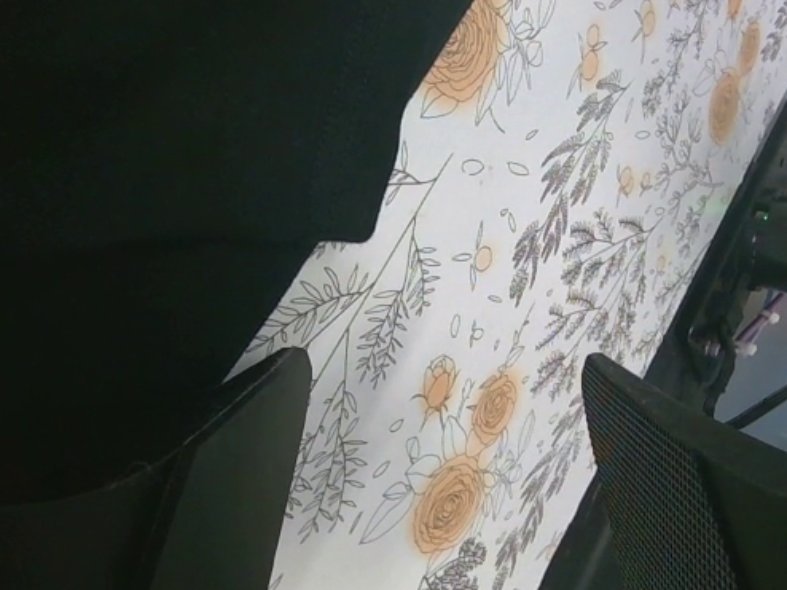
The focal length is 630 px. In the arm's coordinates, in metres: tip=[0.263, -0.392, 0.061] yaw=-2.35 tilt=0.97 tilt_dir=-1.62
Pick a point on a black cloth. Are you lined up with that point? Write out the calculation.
Black cloth: at (184, 77)
Spot straight below the gripper: (327, 322)
Gap right in the picture ≈ -0.044 m
Gap up in the picture ≈ 0.065 m
Picture right, in the arm's axes = (cos(yaw), sin(yaw)) = (cos(-2.35), sin(-2.35)) = (-0.703, -0.711)
Picture up, in the arm's axes = (-sin(yaw), cos(yaw)) = (0.711, -0.703)
Move = gap right · picture right + gap up · picture up = -0.044 · (-0.703, -0.711) + 0.065 · (0.711, -0.703) = (0.077, -0.014) m
Target = tip + move = (0.263, -0.392) + (0.077, -0.014) = (0.340, -0.406) m
Length of the move = √(0.077² + (-0.014)²) = 0.078 m
Lined up (within 0.02 m)? 0.078 ≥ 0.02, so no
